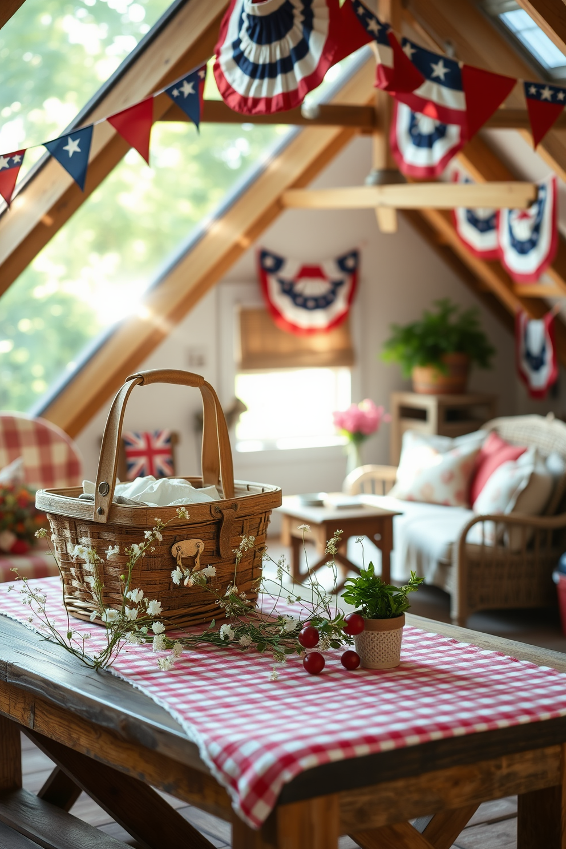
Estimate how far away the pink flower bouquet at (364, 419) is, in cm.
550.0
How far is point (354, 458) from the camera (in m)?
5.590
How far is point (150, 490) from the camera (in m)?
2.004
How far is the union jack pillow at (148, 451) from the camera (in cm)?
579.7
